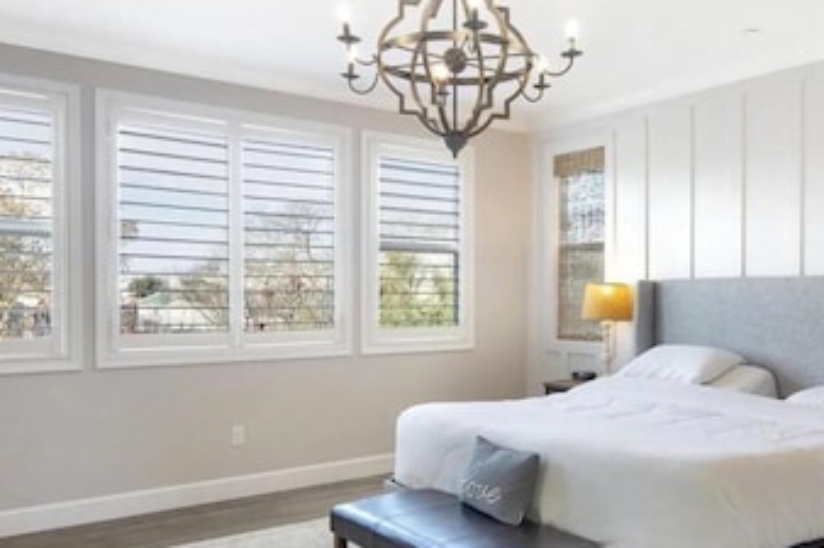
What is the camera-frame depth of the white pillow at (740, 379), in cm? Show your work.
Edge pixels: (711, 381), (779, 395)
True size across the line of sight ~ 39.0 cm
Size in pixels = sqrt((779 - 711)**2 + (395 - 381)**2) = 69 px
Focal length ~ 800 px
Depth = focal length * true size / size in pixels = 800 * 39.0 / 69 = 452.2 cm
